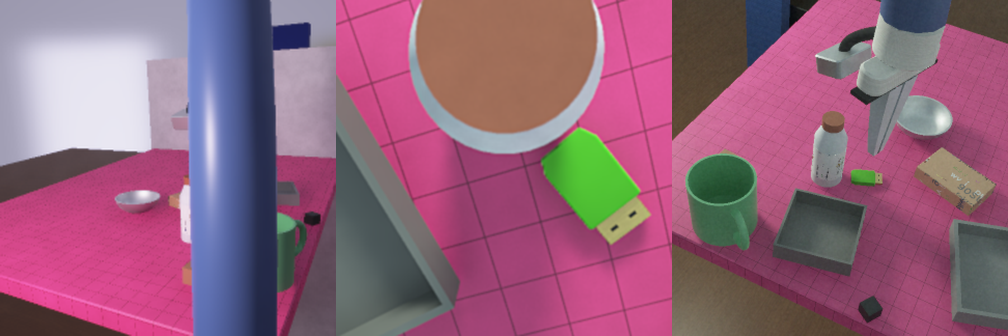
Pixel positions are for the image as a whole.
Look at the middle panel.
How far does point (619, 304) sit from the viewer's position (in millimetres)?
207

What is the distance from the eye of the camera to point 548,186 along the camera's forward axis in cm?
19.9

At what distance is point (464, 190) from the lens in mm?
199

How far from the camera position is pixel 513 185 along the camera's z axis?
0.652 feet

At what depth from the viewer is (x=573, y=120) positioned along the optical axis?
0.114 m

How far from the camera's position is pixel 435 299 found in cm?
18.8

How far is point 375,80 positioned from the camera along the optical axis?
0.630 feet

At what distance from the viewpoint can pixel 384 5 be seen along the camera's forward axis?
0.616ft

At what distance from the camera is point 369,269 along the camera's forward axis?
0.661 ft

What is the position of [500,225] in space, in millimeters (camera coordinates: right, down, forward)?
(-2, 25, 201)
